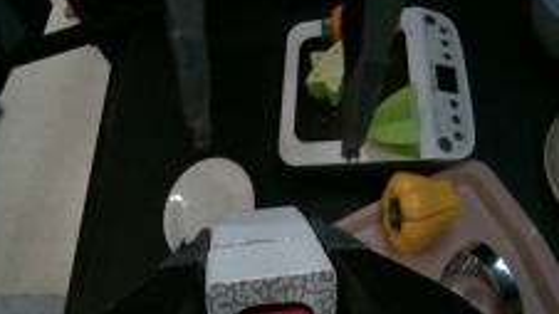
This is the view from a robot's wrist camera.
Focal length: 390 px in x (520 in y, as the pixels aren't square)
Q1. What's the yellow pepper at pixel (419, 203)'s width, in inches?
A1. 2.4 inches

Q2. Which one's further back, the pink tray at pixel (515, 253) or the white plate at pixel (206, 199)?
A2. The white plate

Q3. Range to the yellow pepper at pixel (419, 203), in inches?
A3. 12.7 inches

